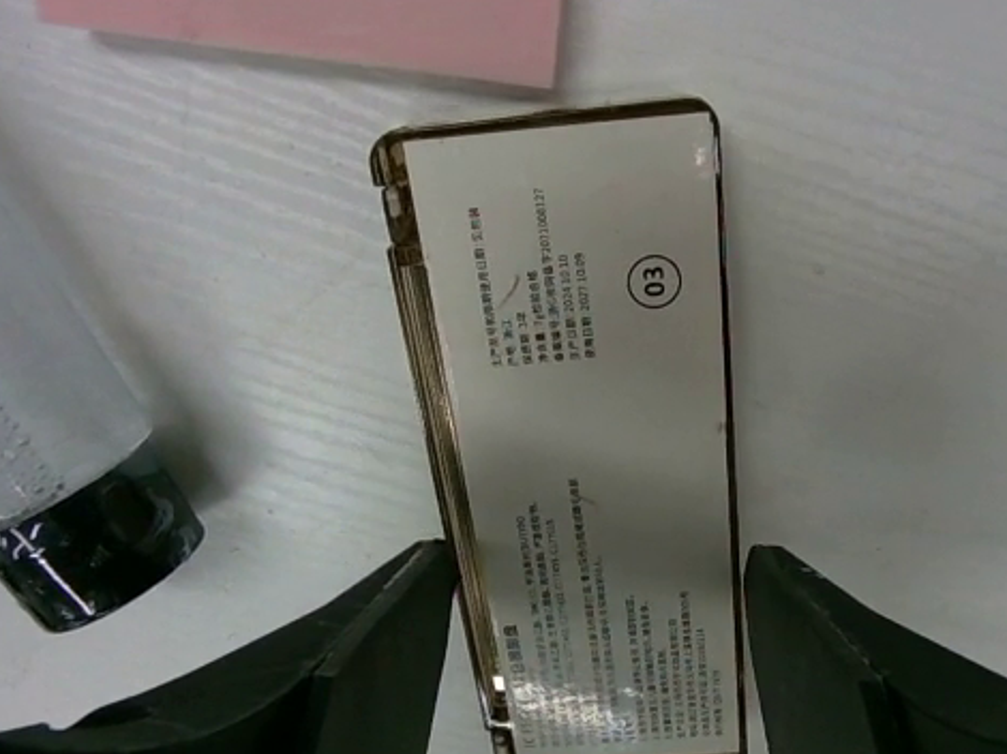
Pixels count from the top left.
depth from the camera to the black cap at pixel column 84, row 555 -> Roughly 13.1 cm.
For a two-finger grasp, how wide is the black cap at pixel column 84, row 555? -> Looks like 1.9 cm.
